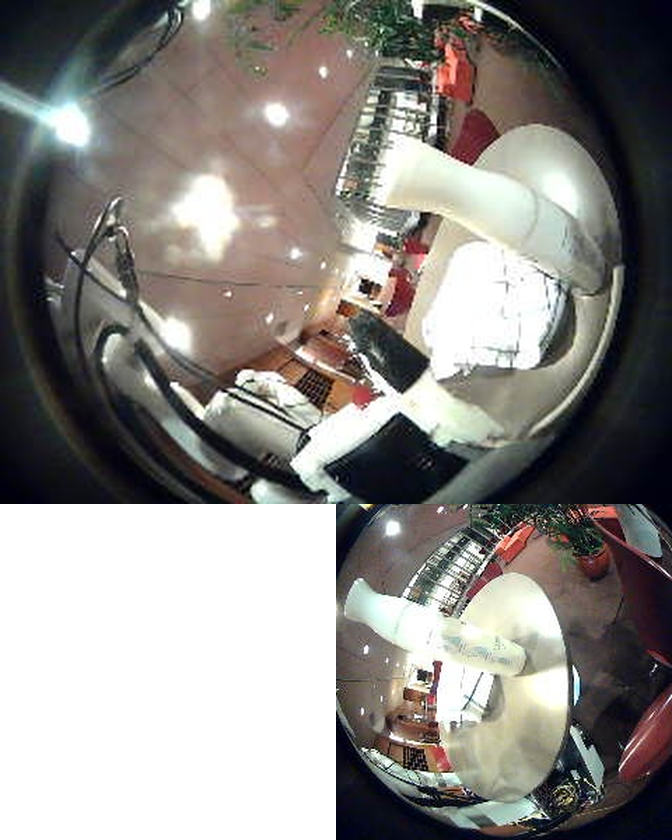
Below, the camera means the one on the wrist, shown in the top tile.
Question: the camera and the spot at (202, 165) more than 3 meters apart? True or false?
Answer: False.

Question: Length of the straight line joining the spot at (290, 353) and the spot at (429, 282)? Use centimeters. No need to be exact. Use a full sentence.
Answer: Between the spot at (290, 353) and the spot at (429, 282), the distance is 496 centimeters.

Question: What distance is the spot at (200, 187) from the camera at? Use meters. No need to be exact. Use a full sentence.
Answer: Seen from the camera, the spot at (200, 187) lies at a depth of 1.50 meters.

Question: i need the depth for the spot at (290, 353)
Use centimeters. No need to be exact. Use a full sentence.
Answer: The camera sees the spot at (290, 353) at a depth of 420 centimeters.

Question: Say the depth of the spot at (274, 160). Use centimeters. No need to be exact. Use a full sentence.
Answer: Seen from the camera, the spot at (274, 160) lies at a depth of 234 centimeters.

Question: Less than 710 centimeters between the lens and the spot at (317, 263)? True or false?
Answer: True.

